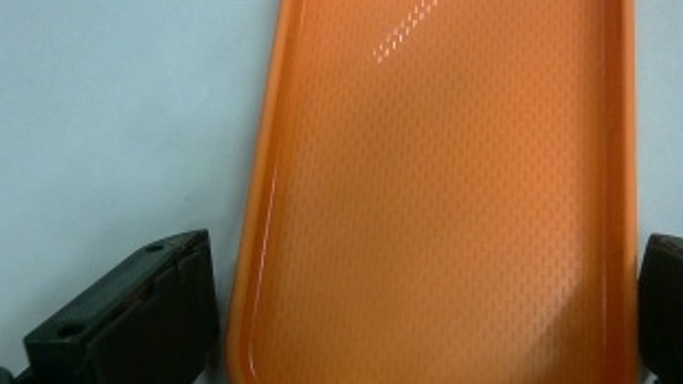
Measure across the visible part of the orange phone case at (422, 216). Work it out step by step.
Physical size ≈ 7.8 cm
Edge pixels: (247, 216), (633, 216)
Size in the image = 633 − 247 = 386 px
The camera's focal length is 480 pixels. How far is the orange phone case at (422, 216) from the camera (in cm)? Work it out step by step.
Distance from the camera = focal length × physical size ÷ size in the image = 480 × 7.8 ÷ 386 = 9.7 cm
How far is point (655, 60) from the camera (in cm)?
11.1
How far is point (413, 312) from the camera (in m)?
0.10
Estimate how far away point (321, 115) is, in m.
0.11
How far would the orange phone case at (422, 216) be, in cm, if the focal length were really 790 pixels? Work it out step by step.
Distance from the camera = focal length × physical size ÷ size in the image = 790 × 7.8 ÷ 386 = 16.0 cm
